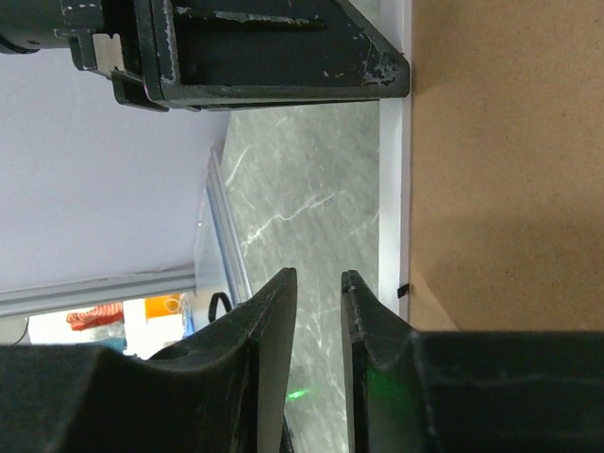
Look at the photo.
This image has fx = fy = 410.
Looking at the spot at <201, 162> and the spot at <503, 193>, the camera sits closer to the spot at <503, 193>.
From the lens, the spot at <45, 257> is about 0.577 m away.
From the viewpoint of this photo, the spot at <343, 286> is 0.120 m away.
